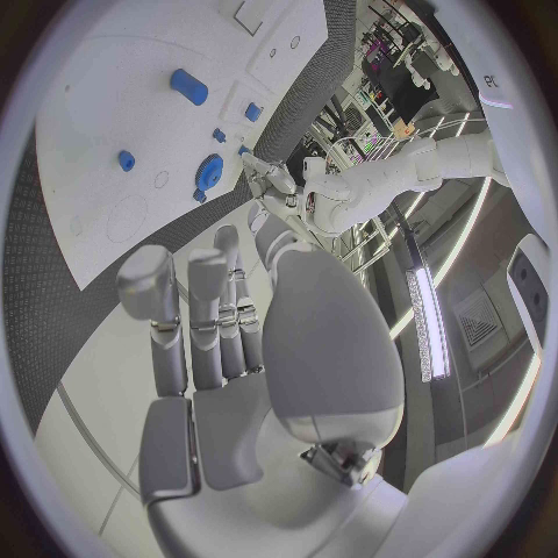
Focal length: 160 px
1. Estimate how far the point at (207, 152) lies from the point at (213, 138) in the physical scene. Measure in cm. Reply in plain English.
It's about 2.3 centimeters.
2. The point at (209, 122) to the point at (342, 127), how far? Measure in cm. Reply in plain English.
approx 75.3 centimeters
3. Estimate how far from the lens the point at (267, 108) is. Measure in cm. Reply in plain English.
Approximately 24.5 centimeters.
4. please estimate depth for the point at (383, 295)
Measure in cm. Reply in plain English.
240.4 centimeters from the camera.
